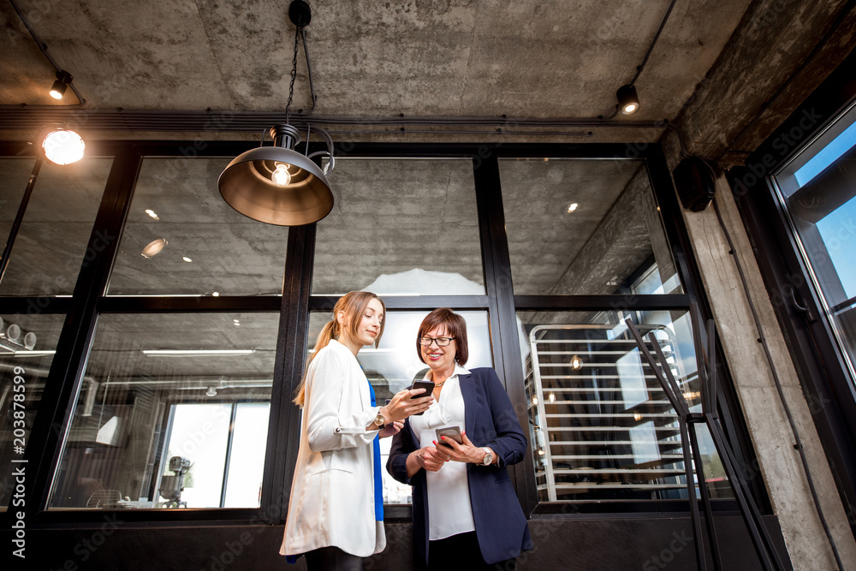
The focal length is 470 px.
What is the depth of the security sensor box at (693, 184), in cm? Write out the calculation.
Opposite edges: (693, 156), (693, 212)
Real span ≈ 38.1 cm
Span in the image = 212 − 156 = 56 px
Depth = focal length × real span / span in the image = 470 × 38.1 / 56 = 319.8 cm
